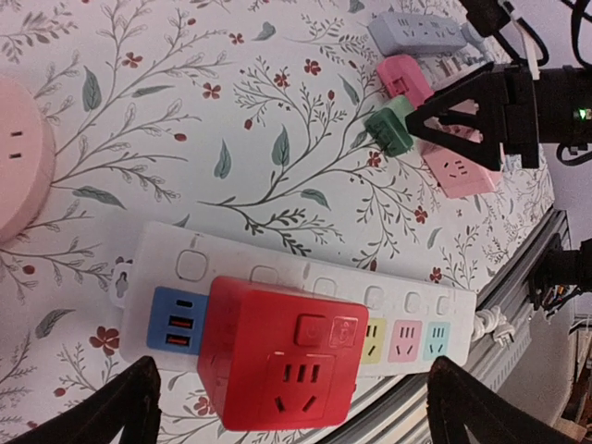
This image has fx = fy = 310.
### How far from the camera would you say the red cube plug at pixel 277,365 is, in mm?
The depth is 113 mm.

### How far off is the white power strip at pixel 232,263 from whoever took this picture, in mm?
Its depth is about 170 mm.

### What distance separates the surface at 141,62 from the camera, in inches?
Looks like 7.3 in.

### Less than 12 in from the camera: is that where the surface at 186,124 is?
yes

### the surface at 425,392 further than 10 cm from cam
yes

